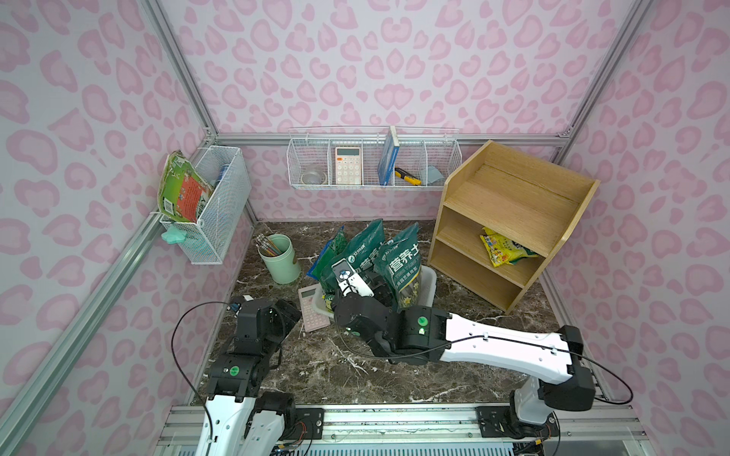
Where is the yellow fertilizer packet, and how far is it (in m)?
(502, 250), 0.864 m
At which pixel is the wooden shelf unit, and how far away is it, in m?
(504, 214), 0.795 m
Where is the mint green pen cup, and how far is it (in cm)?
(283, 268), 98.0 cm
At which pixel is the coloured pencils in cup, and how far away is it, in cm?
(268, 248), 93.3 cm
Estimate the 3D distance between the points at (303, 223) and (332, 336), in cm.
53.2
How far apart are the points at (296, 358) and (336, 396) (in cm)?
16.6
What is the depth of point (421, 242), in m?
1.157
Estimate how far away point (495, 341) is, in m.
0.422
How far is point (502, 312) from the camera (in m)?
0.952
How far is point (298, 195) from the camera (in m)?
1.182
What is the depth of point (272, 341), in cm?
58.0
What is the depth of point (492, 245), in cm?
87.9
